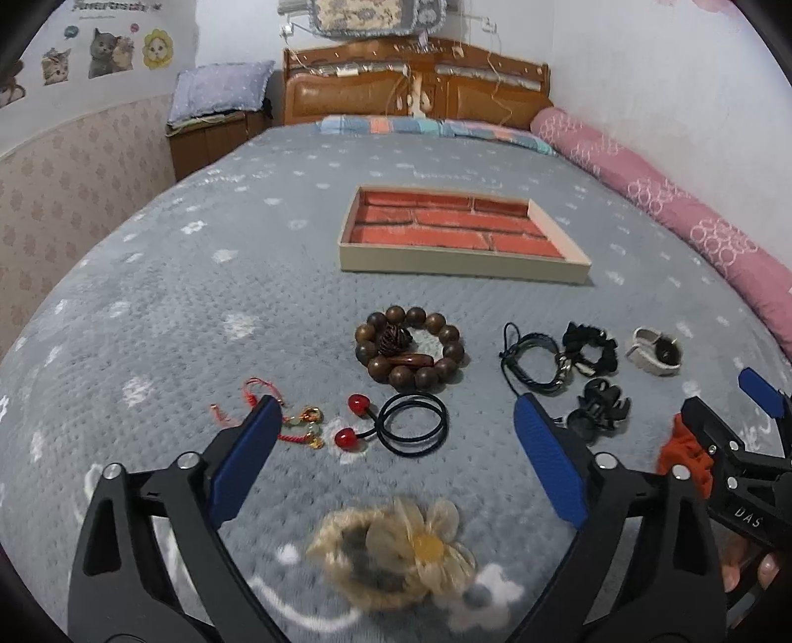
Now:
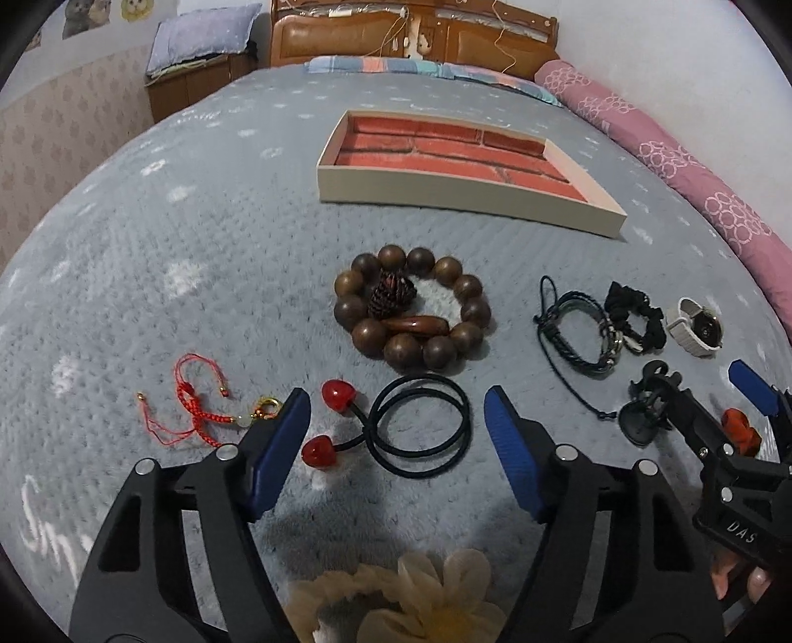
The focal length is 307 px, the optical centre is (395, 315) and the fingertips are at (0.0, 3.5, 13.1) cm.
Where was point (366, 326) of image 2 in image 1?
[377, 361]
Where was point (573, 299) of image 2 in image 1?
[533, 338]
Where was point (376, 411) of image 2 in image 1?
[382, 415]
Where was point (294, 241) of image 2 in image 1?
[323, 301]
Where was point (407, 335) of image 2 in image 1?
[404, 366]
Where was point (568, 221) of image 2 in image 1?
[539, 276]
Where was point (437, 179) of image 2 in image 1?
[431, 253]
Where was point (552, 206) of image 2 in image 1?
[524, 265]
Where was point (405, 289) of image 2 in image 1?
[404, 336]
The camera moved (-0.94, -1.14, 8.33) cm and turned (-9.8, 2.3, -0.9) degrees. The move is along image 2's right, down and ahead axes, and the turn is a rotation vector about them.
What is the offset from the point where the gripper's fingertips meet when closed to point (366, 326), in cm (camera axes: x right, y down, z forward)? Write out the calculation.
In image 1: (377, 361)
Lens distortion: small
Without the rotation = (377, 361) rotated by (9.8, -2.3, 0.9) degrees = (365, 308)
Shift in y = 308 - 326 = -18 px
Pixels from centre = 308 - 315 = -7 px
Depth = (focal length * move down - pixels from centre * move ahead) / shift = (307 * (-1.14) - (-7) * 8.33) / (-18) = (-349.98 - (-58.31)) / (-18) = -291.67 / (-18) = 16.2 cm
Right of the camera = (x - centre x) * depth / focal length = (366 - 395) * 16.2 / 307 = -1.5 cm
Down from the camera = (y - centre y) * depth / focal length = (326 - 315) * 16.2 / 307 = 0.6 cm
From the fingertips = (right, down, depth) - fingertips = (-1.5, 0.6, 16.2) - (0.0, 3.5, 13.1) = (-1.5, -2.9, 3.1) cm
Would closing now pinch that exact spot? no
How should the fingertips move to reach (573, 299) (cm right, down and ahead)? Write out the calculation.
In image 1: (533, 338)
Lens distortion: too large to triangulate
Depth by eye: about 21.1 cm
Right of the camera: about 13.9 cm
Down from the camera: about -1.2 cm
From the fingertips = (right, down, depth) - fingertips = (13.9, -1.2, 21.1) - (0.0, 3.5, 13.1) = (13.9, -4.7, 8.0) cm
Would closing now pinch that exact spot? no
